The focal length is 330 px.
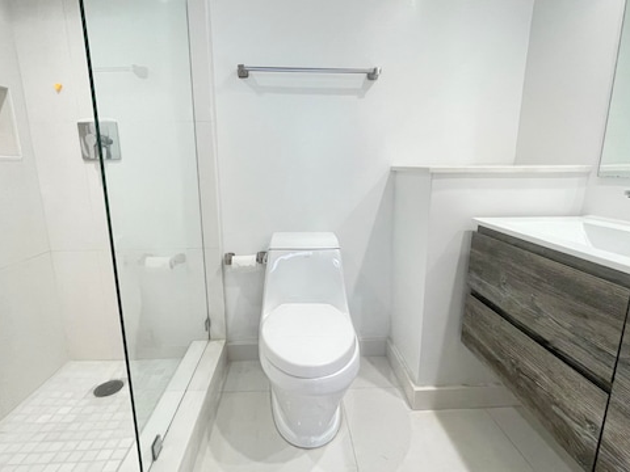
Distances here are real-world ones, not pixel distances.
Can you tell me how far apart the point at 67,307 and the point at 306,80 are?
68.5 inches

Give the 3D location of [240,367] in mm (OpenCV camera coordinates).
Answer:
(-422, 743, 1817)

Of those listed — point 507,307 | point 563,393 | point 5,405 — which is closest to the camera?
point 563,393

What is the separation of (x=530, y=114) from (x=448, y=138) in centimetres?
40

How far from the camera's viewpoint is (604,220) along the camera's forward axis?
1316 mm

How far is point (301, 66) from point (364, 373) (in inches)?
64.0

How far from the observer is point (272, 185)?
5.55 ft

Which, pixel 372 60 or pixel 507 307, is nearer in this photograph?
pixel 507 307

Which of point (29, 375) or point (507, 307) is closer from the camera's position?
point (507, 307)

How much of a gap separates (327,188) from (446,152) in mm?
655

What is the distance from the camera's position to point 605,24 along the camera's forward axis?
1.34 meters

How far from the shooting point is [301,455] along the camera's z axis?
127cm

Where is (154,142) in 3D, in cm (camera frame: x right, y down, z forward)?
(-58, -34, 115)

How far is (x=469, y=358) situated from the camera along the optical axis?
151cm

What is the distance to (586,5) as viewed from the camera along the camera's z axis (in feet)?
4.65

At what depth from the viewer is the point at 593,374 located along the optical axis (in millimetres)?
843

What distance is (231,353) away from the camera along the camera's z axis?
6.10ft

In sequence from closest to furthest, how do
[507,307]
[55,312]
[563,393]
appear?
[563,393] < [507,307] < [55,312]

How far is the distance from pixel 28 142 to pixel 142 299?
3.89 feet

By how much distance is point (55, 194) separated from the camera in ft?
5.26

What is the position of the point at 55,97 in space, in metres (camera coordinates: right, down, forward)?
(-1.25, -0.67, 1.51)

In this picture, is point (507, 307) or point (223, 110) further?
point (223, 110)

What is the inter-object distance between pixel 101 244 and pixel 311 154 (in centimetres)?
121
